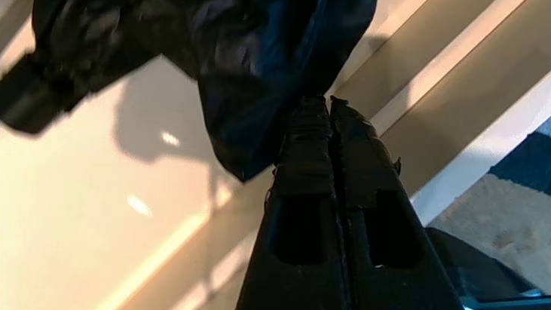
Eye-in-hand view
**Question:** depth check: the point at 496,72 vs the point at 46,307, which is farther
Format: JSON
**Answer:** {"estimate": "point at 46,307"}

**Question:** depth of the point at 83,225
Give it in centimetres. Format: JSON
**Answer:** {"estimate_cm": 33.7}

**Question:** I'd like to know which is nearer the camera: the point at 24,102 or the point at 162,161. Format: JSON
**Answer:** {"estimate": "point at 24,102"}

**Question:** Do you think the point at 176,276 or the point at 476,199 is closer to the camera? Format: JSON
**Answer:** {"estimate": "point at 176,276"}

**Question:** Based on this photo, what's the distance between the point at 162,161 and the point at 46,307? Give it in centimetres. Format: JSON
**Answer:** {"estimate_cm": 15.5}

